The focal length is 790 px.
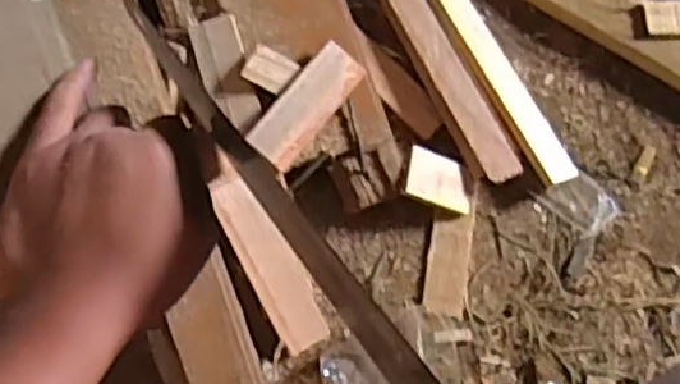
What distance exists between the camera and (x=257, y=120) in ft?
1.861

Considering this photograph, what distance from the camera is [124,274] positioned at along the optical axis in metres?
0.394

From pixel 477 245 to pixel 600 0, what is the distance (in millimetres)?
239

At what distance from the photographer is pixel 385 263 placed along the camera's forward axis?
61.6 centimetres

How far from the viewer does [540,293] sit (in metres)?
0.607

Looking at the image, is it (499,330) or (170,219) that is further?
(499,330)

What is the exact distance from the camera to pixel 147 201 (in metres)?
0.403

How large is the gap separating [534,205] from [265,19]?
10.18 inches

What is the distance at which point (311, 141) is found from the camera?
0.580 m

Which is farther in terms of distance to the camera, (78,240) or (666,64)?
(666,64)

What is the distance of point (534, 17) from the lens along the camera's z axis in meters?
0.680

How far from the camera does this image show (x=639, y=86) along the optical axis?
659mm

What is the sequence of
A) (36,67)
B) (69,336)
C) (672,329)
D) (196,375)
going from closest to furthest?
(69,336), (36,67), (196,375), (672,329)

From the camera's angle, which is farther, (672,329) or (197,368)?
(672,329)

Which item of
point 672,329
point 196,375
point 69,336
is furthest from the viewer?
point 672,329

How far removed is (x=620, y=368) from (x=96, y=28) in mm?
449

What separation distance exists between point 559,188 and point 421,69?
0.149m

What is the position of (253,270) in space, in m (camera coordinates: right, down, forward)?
(-0.061, 0.056, 0.570)

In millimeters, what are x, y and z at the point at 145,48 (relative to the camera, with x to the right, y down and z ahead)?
(-133, -99, 546)

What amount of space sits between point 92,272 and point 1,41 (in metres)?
0.146

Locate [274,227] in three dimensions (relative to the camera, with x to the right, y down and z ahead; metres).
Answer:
(-0.047, 0.025, 0.573)

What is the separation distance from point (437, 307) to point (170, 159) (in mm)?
266

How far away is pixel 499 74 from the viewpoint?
2.118ft
